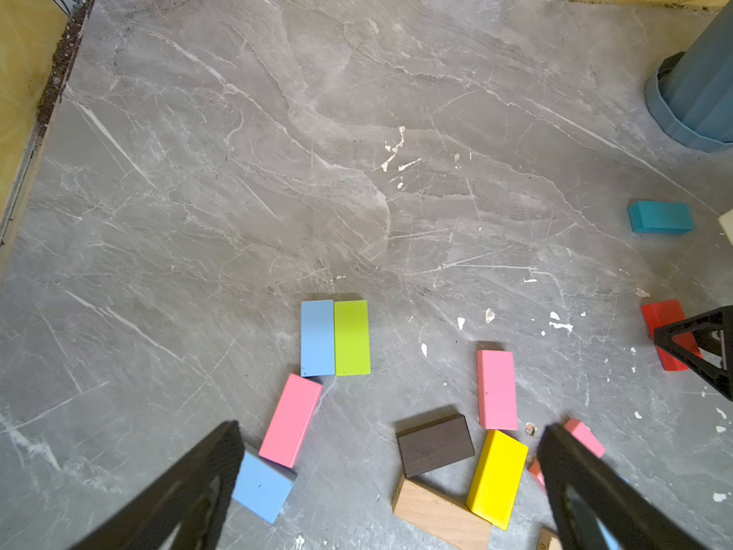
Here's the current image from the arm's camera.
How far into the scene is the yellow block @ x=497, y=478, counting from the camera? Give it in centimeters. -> 24.6 centimeters
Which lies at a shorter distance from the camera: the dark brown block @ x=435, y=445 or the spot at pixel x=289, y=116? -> the dark brown block @ x=435, y=445
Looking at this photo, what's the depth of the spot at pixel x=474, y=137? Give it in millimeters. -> 349 millimeters
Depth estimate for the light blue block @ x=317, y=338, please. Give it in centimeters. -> 27.2 centimeters
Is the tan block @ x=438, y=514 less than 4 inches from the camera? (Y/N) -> N
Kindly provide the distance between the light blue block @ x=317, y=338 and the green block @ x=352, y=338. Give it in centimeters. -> 3.0 centimeters
